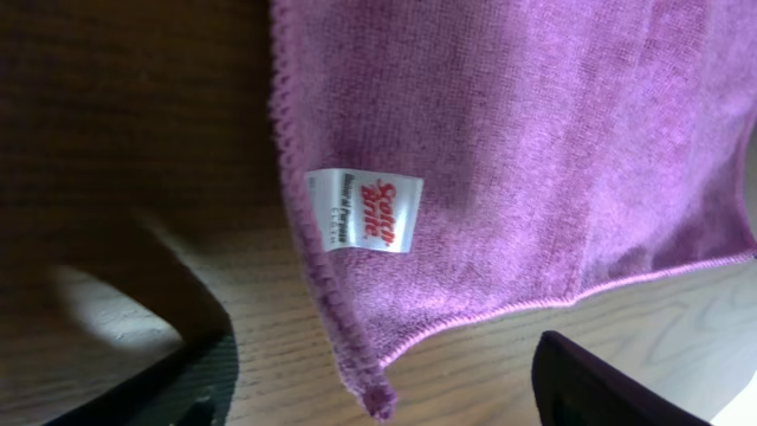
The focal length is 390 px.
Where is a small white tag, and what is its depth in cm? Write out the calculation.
Pixel: (367, 201)
Opposite edges: (363, 247), (364, 170)
Apparent size = sqrt((364 - 363)^2 + (247 - 170)^2) = 77 px
Real size ≈ 2.1 cm
Depth = focal length * real size / apparent size = 390 * 2.1 / 77 = 10.6 cm
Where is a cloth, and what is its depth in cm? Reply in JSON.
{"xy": [563, 110], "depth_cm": 13.6}
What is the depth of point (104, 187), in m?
0.071
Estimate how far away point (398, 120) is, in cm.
10.2
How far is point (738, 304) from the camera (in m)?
0.416
